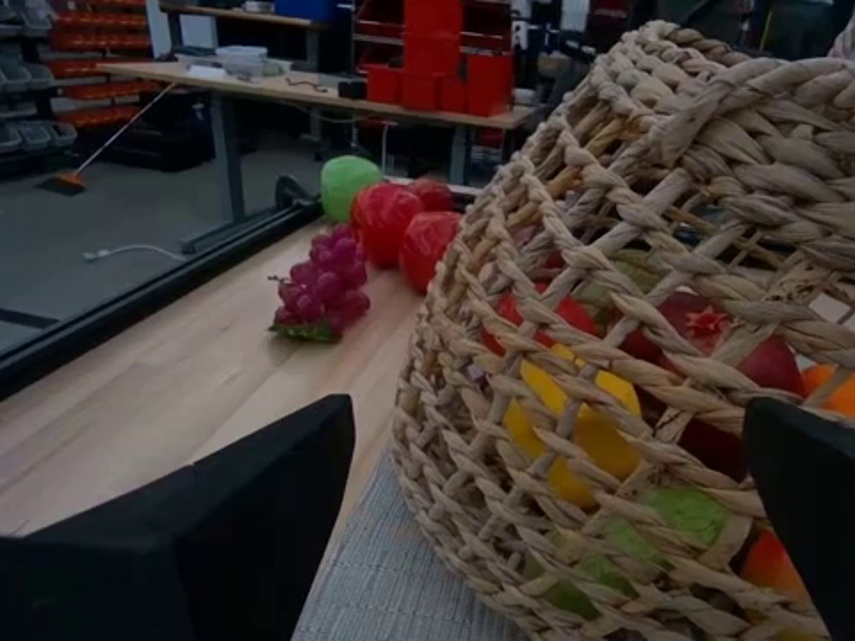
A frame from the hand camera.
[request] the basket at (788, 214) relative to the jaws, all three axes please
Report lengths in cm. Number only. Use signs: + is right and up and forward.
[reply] 5.7, 3.4, 4.2
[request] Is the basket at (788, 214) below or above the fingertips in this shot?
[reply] above
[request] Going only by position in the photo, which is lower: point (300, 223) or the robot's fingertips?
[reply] the robot's fingertips
